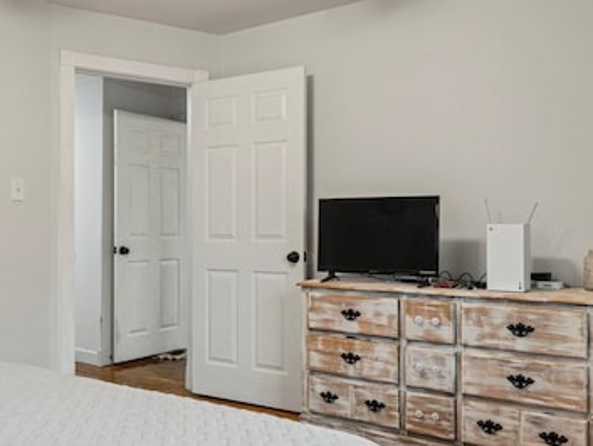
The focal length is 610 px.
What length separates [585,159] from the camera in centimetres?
284

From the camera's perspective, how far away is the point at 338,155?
3496mm

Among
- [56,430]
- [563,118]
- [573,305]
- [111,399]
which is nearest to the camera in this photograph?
[56,430]

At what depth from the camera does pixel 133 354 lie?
468cm

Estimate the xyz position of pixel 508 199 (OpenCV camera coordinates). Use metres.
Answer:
(1.01, -0.11, 3.02)

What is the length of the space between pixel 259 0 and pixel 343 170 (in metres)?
1.05

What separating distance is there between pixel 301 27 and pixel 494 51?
1149 mm

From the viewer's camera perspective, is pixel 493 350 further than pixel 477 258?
No

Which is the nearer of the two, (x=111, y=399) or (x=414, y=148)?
(x=111, y=399)

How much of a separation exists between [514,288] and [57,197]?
234cm

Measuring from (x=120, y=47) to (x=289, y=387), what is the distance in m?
2.22

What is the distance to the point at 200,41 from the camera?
387 centimetres

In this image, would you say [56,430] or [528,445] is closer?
[56,430]

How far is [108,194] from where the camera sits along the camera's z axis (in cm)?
462

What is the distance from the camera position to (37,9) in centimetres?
317

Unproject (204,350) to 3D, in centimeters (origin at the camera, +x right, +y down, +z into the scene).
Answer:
(-58, 80, 378)

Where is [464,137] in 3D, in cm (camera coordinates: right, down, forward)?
(83, -43, 312)

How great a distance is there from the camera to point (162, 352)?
4.95 m

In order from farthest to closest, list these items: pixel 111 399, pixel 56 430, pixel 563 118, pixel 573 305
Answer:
1. pixel 563 118
2. pixel 573 305
3. pixel 111 399
4. pixel 56 430

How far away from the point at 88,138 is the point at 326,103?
2132 millimetres

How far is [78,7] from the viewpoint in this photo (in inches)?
131

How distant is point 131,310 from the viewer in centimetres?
466

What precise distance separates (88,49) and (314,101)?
52.8 inches
